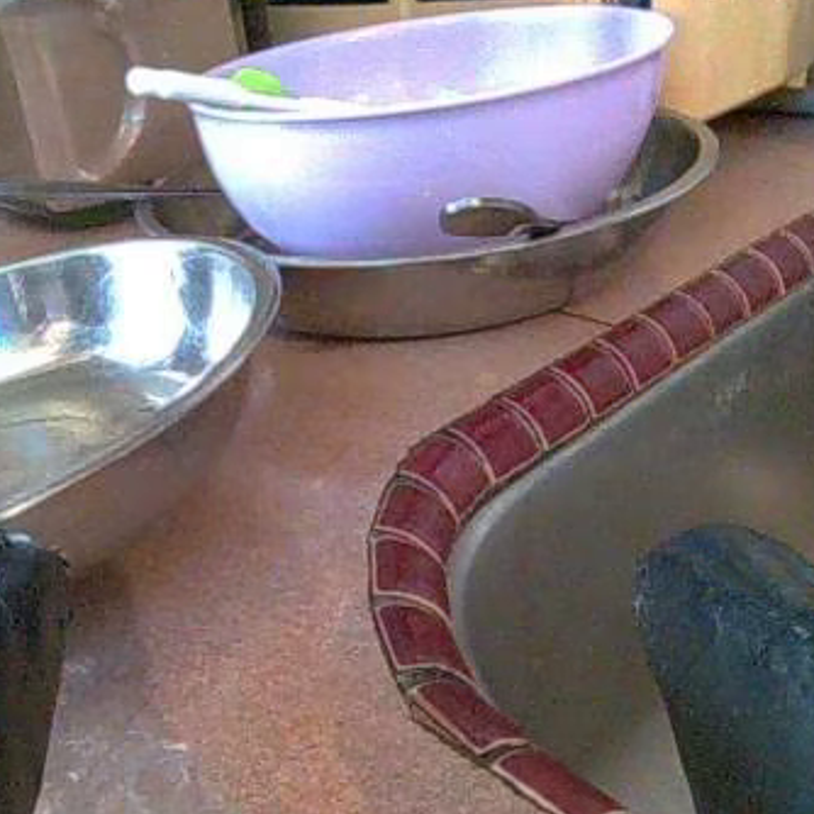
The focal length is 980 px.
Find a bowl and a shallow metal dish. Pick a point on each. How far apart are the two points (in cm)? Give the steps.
Bowl: at (527, 101), depth ≈ 24.1 cm
Shallow metal dish: at (483, 288), depth ≈ 26.0 cm
Gap across the image ≈ 4.3 cm
Depth gap = 26.0 − 24.1 = 1.9 cm
Total distance = √(gap across the image² + depth gap²) = √(4.3² + 1.9²) = 4.7 cm
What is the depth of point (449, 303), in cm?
26.4
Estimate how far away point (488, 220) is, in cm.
25.9
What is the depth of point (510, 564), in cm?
23.2
